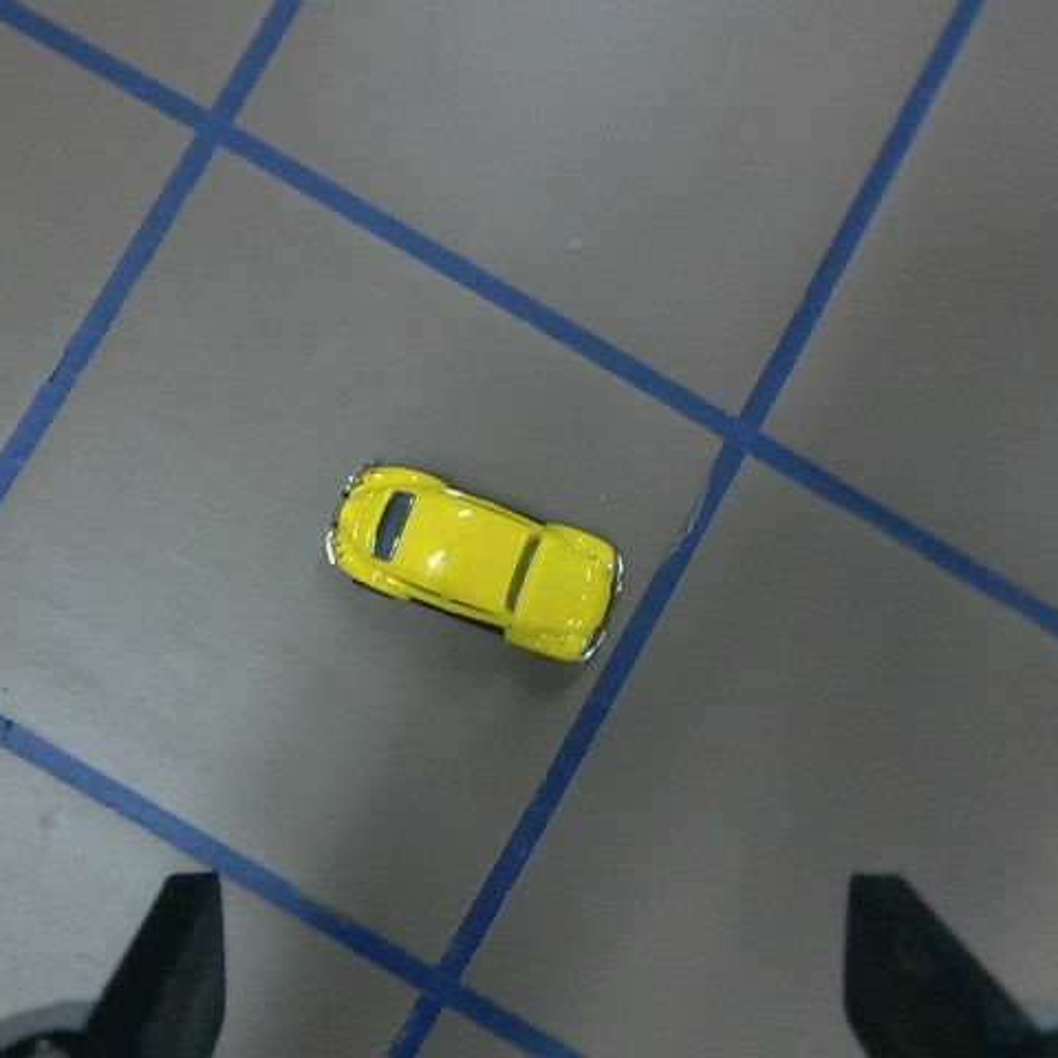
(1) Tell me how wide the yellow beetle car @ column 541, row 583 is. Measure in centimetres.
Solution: 4.2 centimetres
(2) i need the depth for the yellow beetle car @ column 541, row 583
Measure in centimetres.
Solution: 36.3 centimetres
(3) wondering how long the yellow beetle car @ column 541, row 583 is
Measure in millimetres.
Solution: 106 millimetres
